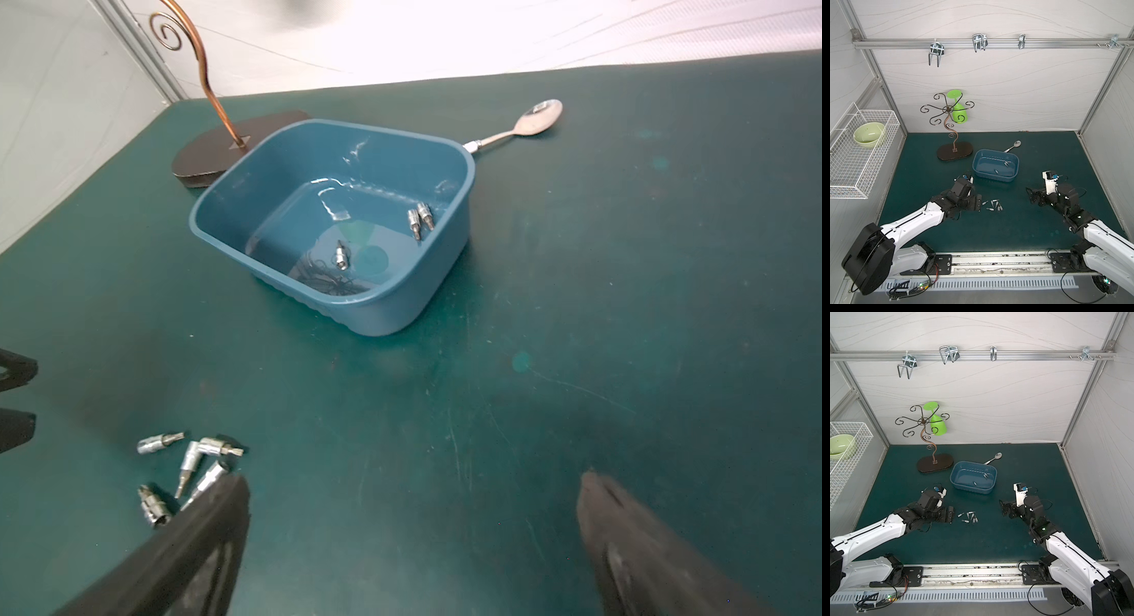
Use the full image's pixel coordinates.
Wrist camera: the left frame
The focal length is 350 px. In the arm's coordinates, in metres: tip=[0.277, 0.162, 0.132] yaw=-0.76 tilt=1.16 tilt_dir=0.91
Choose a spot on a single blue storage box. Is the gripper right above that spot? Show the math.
Single blue storage box: pixel (384, 314)
Going straight down, the gripper lands at: (453, 553)
Offset right in the image: about -0.032 m
Offset up in the image: about 0.125 m
Image right, in the arm's axes = (cos(yaw), sin(yaw)) = (cos(-0.76), sin(-0.76)) = (0.725, -0.689)
Image up, in the arm's axes = (-sin(yaw), cos(yaw)) = (0.689, 0.725)
Move = offset right * image right + offset up * image up = -0.032 * (0.725, -0.689) + 0.125 * (0.689, 0.725) = (0.063, 0.113) m
Target = tip + move = (0.277, 0.162) + (0.063, 0.113) = (0.340, 0.275) m
Distance to move = sqrt(0.063^2 + 0.113^2) = 0.129 m
Lined up (within 0.02 m)? 0.129 >= 0.02, so no
